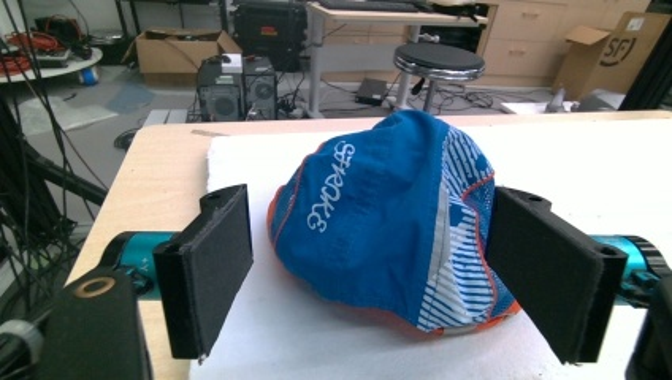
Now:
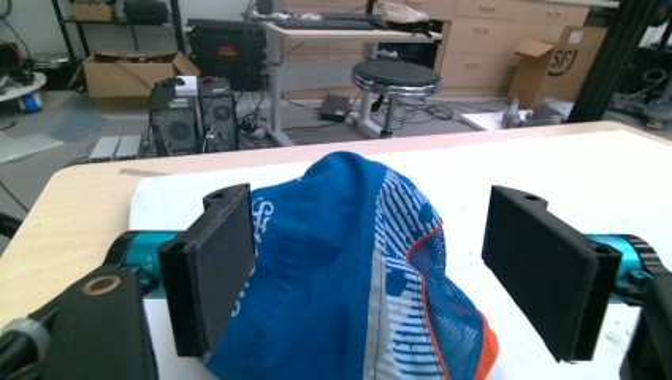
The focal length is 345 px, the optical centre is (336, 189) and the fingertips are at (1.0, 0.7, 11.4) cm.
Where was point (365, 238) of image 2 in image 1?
[434, 172]
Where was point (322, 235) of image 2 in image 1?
[396, 171]
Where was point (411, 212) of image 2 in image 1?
[469, 160]
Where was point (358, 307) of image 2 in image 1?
[428, 224]
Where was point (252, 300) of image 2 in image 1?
[337, 219]
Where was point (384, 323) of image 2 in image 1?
[446, 240]
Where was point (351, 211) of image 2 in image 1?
[419, 155]
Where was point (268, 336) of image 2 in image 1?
[351, 245]
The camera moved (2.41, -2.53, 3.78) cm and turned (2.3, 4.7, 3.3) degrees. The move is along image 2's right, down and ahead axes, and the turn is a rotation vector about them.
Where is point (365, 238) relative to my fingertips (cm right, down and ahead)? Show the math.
Same point in image 1: (434, 172)
Lens distortion: small
Corrected for the turn = (434, 172) rotated by (-2.3, -4.7, -3.3) degrees = (403, 181)
Parallax in y = 181 − 238 = -57 px
Pixels from centre = 181 − 189 = -8 px
Depth = (focal length × move down − pixels from centre × move ahead) / parallax = (345 × (-2.53) − (-8) × 3.78) / (-57) = (-872.85 − (-30.24)) / (-57) = -842.61 / (-57) = 14.8 cm
Right of the camera = (x − centre x) × depth / focal length = (365 − 336) × 14.8 / 345 = 1.2 cm
Down from the camera = (y − centre y) × depth / focal length = (238 − 189) × 14.8 / 345 = 2.1 cm
From the fingertips = (right, down, depth) − fingertips = (1.2, 2.1, 14.8) − (1.0, 0.7, 11.4) = (0.2, 1.4, 3.4) cm
Would the fingertips close on that exact spot? no
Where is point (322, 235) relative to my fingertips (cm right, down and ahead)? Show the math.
Same point in image 1: (396, 171)
Lens distortion: small
Corrected for the turn = (396, 171) rotated by (-2.3, -4.7, -3.3) degrees = (366, 182)
Parallax in y = 182 − 235 = -53 px
Pixels from centre = 182 − 189 = -7 px
Depth = (focal length × move down − pixels from centre × move ahead) / parallax = (345 × (-2.53) − (-7) × 3.78) / (-53) = (-872.85 − (-26.46)) / (-53) = -846.39 / (-53) = 16.0 cm
Right of the camera = (x − centre x) × depth / focal length = (322 − 336) × 16.0 / 345 = -0.6 cm
Down from the camera = (y − centre y) × depth / focal length = (235 − 189) × 16.0 / 345 = 2.1 cm
From the fingertips = (right, down, depth) − fingertips = (-0.6, 2.1, 16.0) − (1.0, 0.7, 11.4) = (-1.6, 1.4, 4.6) cm
Would the fingertips close on that exact spot? no
